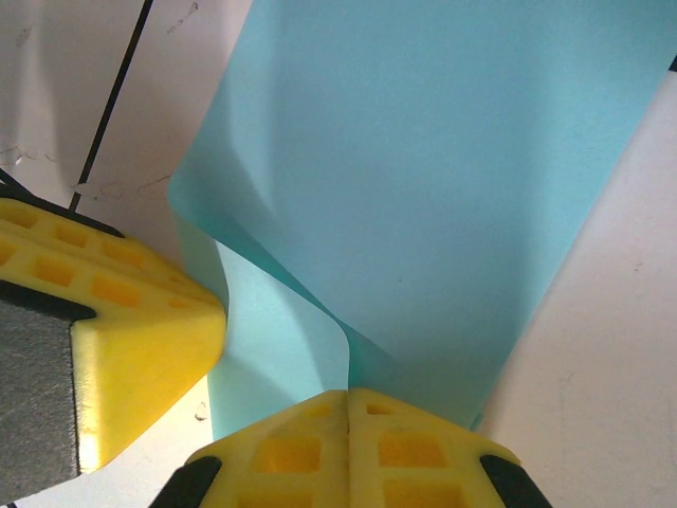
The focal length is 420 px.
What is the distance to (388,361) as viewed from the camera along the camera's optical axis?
0.303ft

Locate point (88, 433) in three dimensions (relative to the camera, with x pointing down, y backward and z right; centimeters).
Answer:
(3.4, -8.0, -4.8)

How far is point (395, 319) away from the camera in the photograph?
9.2 cm

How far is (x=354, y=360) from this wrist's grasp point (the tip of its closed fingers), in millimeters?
12

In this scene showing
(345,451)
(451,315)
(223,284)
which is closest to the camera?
(345,451)

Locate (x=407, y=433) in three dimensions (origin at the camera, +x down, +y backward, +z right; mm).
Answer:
(30, -71, 12)

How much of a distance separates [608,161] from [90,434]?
0.110 meters

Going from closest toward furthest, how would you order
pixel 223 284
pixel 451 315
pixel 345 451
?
pixel 345 451 < pixel 451 315 < pixel 223 284

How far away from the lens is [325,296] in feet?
0.327

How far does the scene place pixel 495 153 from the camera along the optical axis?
0.277 feet

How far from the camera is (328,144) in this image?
10.1 centimetres

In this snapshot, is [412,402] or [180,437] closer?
[412,402]

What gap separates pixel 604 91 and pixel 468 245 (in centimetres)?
3.7

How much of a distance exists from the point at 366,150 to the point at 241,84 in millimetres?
43

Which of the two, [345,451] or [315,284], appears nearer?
[345,451]

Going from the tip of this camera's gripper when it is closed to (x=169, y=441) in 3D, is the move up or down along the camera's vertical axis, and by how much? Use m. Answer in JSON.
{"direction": "down", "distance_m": 0.018}

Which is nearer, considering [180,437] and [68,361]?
[68,361]

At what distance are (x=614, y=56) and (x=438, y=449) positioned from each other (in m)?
0.077

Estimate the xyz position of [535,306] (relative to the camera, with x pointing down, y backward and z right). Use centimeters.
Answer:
(0.9, -8.0, 3.8)

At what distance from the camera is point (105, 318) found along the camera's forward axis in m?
0.076

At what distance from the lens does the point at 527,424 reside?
0.262 feet

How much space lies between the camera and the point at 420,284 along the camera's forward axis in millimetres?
90

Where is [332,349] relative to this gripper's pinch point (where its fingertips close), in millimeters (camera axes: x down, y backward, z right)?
(-13, -5, -3)

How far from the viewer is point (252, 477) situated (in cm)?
5.9

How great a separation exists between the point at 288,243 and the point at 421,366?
43 mm

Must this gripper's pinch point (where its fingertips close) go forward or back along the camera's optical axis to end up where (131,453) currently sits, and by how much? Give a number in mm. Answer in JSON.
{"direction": "forward", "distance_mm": 33}

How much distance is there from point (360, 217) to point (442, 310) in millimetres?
28
